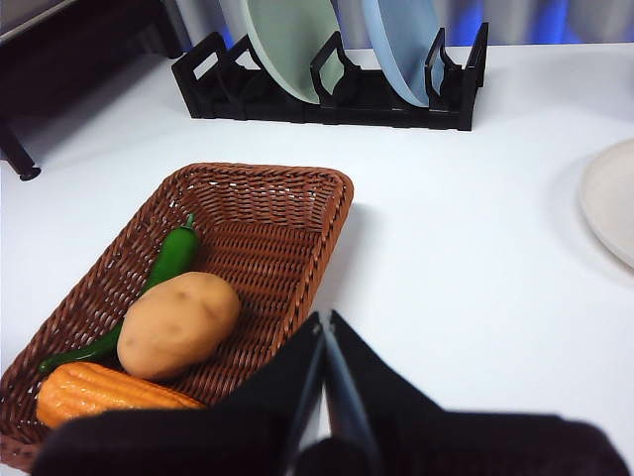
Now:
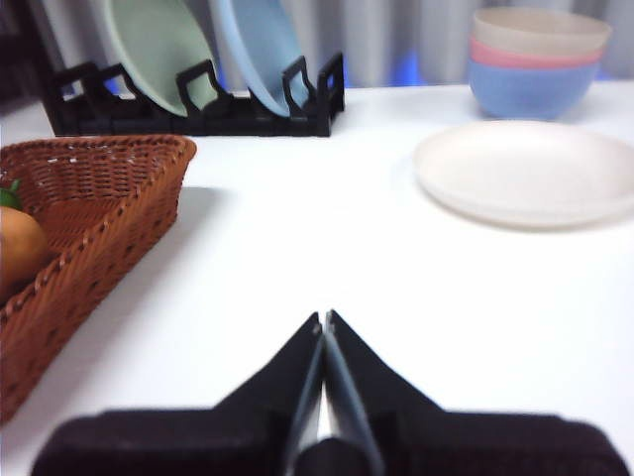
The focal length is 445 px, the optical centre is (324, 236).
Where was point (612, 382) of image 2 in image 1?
out of view
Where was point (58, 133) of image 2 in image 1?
[195, 115]
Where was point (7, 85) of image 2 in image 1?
[131, 45]
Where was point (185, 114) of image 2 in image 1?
[318, 102]
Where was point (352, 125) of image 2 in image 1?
[495, 110]
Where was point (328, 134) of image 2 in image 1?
[470, 128]
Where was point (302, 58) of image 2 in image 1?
[441, 31]
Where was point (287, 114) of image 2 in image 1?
[426, 106]
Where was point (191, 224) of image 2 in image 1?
[345, 254]
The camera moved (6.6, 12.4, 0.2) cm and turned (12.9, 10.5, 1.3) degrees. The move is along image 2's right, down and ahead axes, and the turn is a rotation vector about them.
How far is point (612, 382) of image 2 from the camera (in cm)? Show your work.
Match in image 1: out of view, so can't triangulate
Estimated depth ≈ 23.4 cm
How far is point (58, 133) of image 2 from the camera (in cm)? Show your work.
Match in image 1: (195, 115)
Lens distortion: small
With the camera's turn undone = (195, 115) rotated by (-12.9, -10.5, -1.3) degrees = (105, 217)
Parallax in y = 217 − 133 = 84 px
Pixels from centre = 217 − 236 = -19 px
Depth = (focal length × move down − pixels from centre × move ahead) / parallax = (445 × 12.4 − (-19) × 0.2) / 84 = (5518 − (-3.8)) / 84 = 5521.8 / 84 = 65.7 cm
